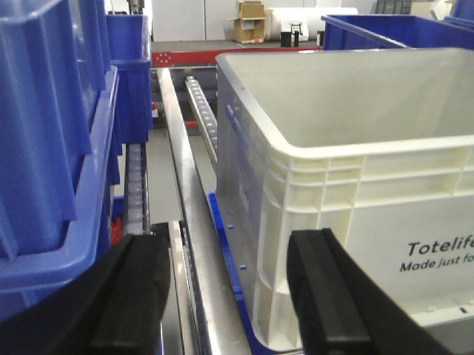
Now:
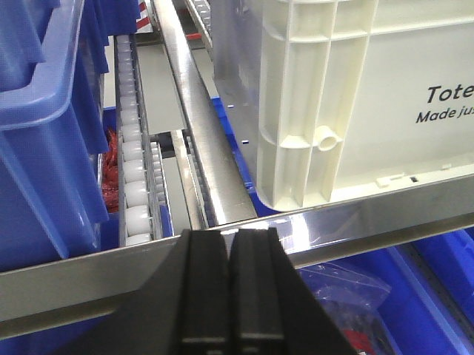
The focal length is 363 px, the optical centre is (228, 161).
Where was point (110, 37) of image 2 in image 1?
[124, 145]
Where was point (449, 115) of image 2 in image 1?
[429, 266]
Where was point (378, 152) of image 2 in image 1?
hidden
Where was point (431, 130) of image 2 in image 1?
[414, 277]
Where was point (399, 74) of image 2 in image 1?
[381, 233]
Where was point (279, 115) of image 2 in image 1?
[276, 264]
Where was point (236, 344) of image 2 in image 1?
on the gripper
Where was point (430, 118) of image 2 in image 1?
[412, 268]
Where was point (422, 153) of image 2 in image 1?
[408, 296]
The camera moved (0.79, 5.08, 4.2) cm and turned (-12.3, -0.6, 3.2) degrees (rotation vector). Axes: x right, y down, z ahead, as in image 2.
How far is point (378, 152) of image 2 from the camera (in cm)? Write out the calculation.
In image 1: hidden, so can't triangulate
Estimated depth ≈ 32.0 cm
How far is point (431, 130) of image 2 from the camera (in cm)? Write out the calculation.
In image 1: (414, 277)
Lens distortion: small
Without the rotation = (414, 277) rotated by (12.3, 0.6, -3.2) degrees = (415, 186)
Parallax in y = 186 - 130 = 56 px
Pixels from centre = 186 - 161 = 25 px
Depth = (focal length · move down - pixels from centre · move ahead) / parallax = (363 · 5.08 - 25 · 4.2) / 56 = (1844.04 - 105) / 56 = 1739.04 / 56 = 31.1 cm
